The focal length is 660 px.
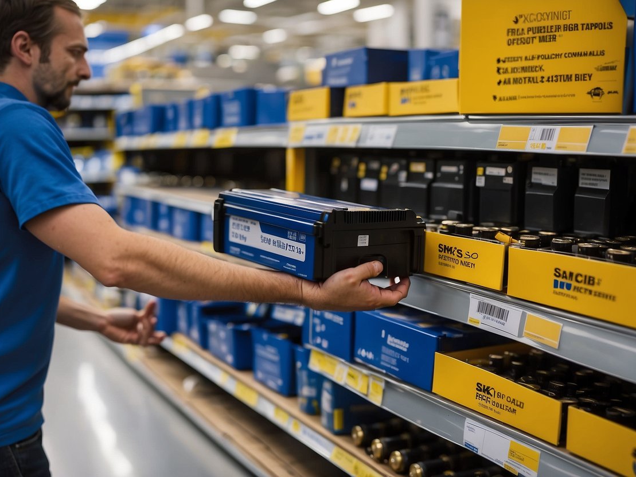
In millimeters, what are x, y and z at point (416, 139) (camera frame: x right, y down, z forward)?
(261, -265, 1746)

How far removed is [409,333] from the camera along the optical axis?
175 cm

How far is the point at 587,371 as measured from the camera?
61.1 inches

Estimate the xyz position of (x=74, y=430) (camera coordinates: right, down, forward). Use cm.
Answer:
(-123, 97, 334)

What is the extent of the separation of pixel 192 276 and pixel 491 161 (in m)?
0.89

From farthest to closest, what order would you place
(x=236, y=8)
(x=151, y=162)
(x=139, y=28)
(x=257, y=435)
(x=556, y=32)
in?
(x=139, y=28), (x=236, y=8), (x=151, y=162), (x=257, y=435), (x=556, y=32)

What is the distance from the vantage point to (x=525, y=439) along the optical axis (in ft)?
4.62

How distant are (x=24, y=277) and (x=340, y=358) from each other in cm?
94

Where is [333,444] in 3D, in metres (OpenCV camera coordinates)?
(0.05, 0.68, 2.16)

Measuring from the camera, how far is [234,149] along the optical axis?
4404mm

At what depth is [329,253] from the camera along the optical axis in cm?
144

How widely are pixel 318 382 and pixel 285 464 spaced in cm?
44

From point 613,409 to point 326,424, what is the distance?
1134 mm

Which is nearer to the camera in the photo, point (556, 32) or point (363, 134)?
point (556, 32)

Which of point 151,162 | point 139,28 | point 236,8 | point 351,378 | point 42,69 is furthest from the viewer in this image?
point 139,28

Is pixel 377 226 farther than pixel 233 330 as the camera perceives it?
No

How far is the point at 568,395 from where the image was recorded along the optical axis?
1.42 metres

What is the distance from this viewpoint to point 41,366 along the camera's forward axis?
1.67 metres

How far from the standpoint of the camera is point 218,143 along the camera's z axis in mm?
3231

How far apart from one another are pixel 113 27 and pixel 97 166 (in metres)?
9.09

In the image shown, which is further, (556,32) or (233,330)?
(233,330)

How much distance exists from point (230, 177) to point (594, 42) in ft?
10.8

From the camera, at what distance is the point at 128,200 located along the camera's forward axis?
4783 mm
